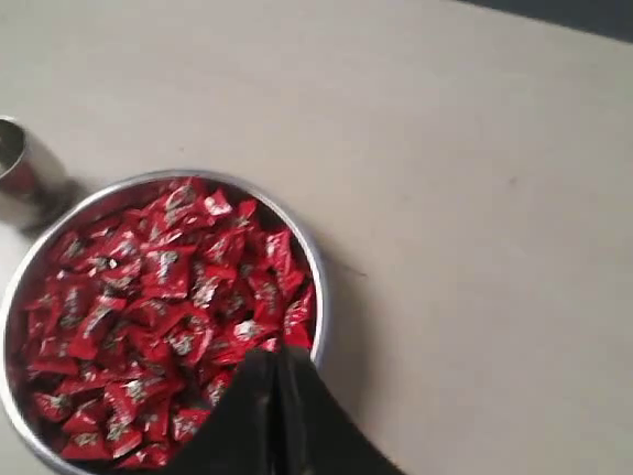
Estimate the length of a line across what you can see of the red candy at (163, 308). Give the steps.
True span ~ 20.9 cm
Edges: (28, 419), (269, 223)
Span in the image = sqrt((269 - 28)**2 + (419 - 223)**2) = 311 px
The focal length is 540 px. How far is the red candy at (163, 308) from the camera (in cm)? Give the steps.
Distance = focal length * true span / span in the image = 540 * 20.9 / 311 = 36.3 cm
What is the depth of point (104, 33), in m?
0.57
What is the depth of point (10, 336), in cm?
38.0
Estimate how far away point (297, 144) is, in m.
0.47
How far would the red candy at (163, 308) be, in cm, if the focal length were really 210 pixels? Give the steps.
Distance = focal length * true span / span in the image = 210 * 20.9 / 311 = 14.1 cm
